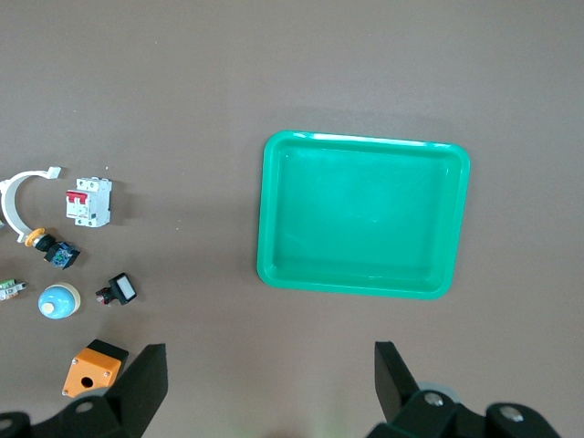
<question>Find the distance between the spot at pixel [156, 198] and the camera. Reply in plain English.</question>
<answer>The camera is separated from the spot at pixel [156, 198] by 24.3 inches.</answer>
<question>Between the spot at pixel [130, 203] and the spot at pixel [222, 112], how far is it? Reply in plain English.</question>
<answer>The actual distance between the spot at pixel [222, 112] and the spot at pixel [130, 203] is close to 9.0 inches.</answer>
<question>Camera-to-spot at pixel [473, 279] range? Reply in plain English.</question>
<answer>The distance from the camera to the spot at pixel [473, 279] is 24.5 inches.</answer>
